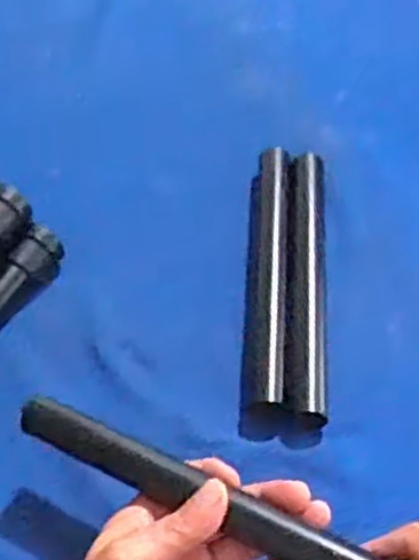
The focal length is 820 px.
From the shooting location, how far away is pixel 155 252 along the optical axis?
0.581 meters

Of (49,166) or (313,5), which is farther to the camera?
(313,5)

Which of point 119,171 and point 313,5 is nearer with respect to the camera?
point 119,171

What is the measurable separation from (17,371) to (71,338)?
1.63 inches

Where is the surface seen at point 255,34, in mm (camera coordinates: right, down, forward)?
(40, -207, 719)

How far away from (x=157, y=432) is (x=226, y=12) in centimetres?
40.4

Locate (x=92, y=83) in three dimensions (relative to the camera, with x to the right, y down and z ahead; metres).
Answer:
(-0.094, -0.157, 0.678)

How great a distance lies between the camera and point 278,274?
0.559 meters

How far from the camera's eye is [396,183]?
605 mm

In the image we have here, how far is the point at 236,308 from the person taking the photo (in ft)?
1.819

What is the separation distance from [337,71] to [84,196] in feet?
0.788

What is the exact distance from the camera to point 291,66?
692 millimetres

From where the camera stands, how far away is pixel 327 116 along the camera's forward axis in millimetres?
653

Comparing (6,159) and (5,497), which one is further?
(6,159)

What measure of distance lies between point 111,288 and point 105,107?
169 millimetres

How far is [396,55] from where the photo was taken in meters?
0.701

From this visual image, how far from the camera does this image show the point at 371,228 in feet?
1.917

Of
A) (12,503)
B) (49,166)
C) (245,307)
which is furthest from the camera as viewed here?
(49,166)

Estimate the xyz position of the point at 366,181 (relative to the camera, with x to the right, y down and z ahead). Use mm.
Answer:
(115, -72, 610)

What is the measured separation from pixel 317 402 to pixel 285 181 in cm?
18.1

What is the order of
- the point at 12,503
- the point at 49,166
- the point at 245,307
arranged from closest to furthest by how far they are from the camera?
the point at 12,503 < the point at 245,307 < the point at 49,166

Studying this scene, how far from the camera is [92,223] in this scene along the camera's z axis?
59.2 centimetres

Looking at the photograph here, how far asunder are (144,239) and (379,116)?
0.215 metres
